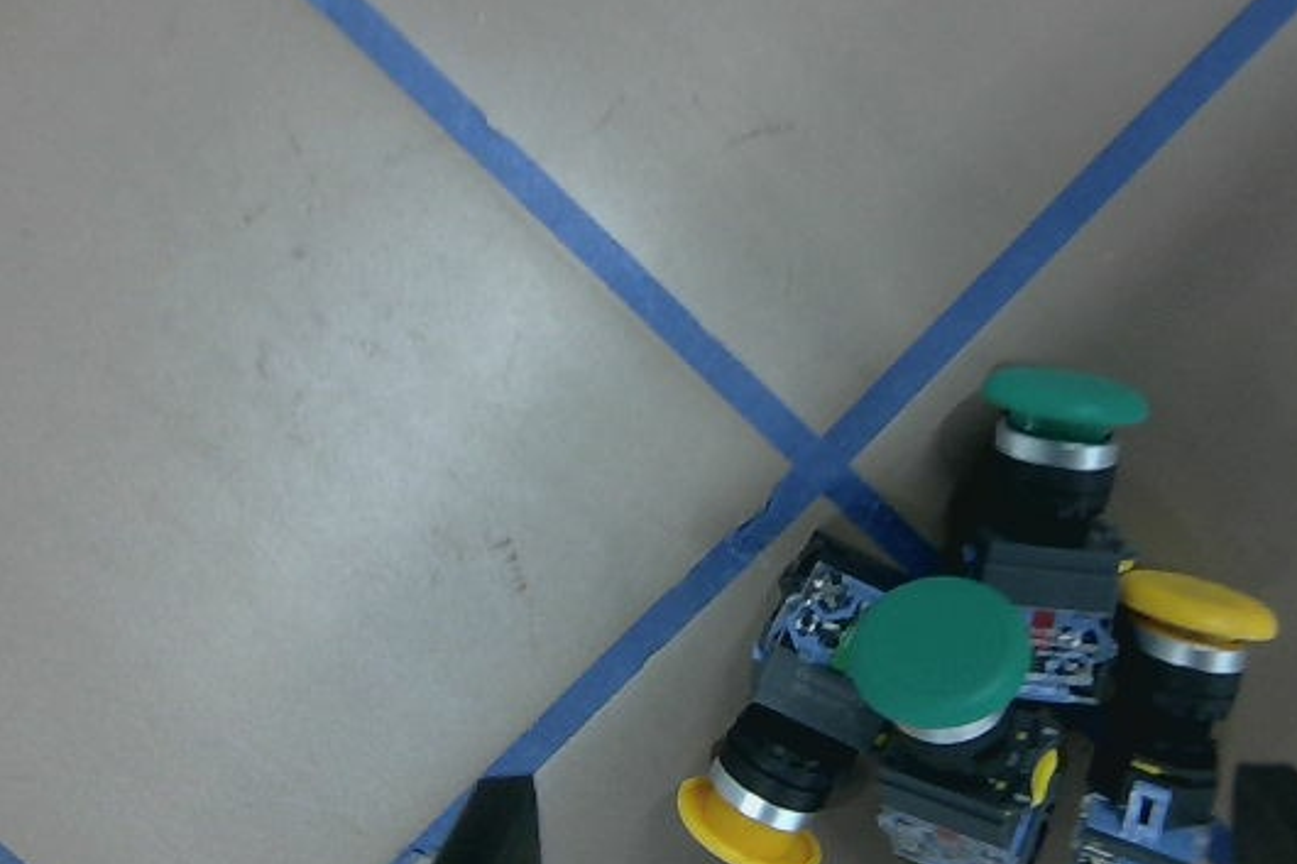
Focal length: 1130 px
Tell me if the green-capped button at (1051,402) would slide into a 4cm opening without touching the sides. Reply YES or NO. YES
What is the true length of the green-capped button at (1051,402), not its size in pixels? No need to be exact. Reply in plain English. Approximately 4cm.
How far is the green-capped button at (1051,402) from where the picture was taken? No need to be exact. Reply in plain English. The depth is 26cm.
